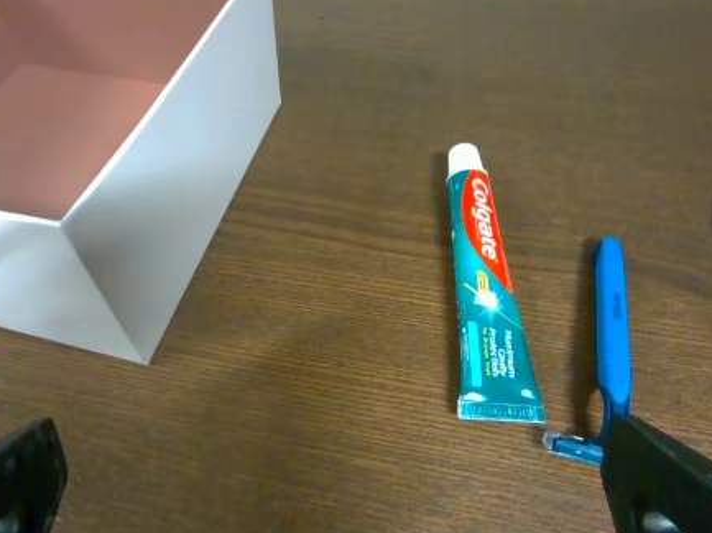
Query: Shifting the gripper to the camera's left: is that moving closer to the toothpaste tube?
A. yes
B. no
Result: B.
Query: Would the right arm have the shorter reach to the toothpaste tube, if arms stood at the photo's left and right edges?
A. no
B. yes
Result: B.
